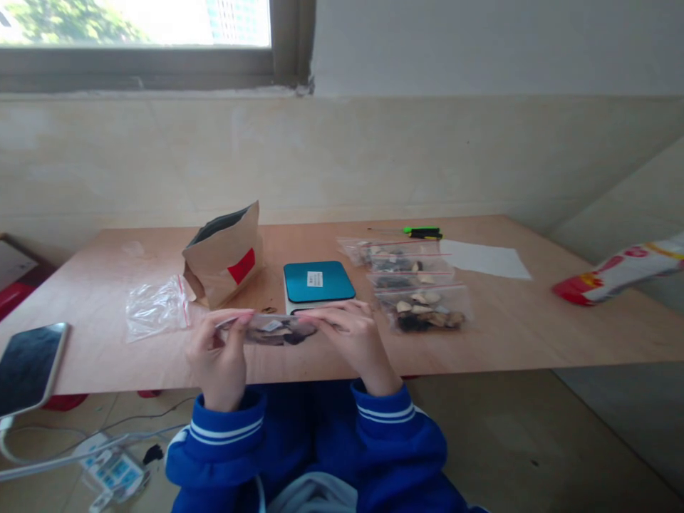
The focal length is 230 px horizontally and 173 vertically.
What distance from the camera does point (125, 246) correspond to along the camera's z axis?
18.55 inches

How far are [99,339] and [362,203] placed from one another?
2.261 feet

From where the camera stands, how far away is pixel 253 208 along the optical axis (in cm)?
33.4

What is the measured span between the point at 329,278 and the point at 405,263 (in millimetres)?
166

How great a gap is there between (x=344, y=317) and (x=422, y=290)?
243mm

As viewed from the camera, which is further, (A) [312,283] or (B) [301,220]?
(B) [301,220]

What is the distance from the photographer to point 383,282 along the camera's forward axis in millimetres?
478

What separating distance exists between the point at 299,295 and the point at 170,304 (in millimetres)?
246

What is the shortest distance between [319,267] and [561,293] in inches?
18.30

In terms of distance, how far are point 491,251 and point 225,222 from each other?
63.2 cm

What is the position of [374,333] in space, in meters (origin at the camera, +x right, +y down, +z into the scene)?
(0.033, 0.113, 0.266)

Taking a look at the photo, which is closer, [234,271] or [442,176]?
[234,271]

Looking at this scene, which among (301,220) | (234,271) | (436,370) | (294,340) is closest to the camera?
(294,340)

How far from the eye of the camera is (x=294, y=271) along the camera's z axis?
46.7cm

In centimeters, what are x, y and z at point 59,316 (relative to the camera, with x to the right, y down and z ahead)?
(-51.0, 14.6, 30.8)

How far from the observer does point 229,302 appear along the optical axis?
1.343 ft

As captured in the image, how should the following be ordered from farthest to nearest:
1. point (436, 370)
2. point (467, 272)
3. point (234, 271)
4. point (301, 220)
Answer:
point (301, 220)
point (467, 272)
point (436, 370)
point (234, 271)

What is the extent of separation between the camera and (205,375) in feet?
0.64

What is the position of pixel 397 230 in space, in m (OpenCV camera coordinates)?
(0.149, -0.098, 0.702)

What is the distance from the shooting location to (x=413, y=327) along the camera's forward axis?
424 mm

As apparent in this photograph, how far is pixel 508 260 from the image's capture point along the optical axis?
0.63 meters

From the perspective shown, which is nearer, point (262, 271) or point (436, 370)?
point (436, 370)

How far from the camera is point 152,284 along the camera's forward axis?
1.304 feet
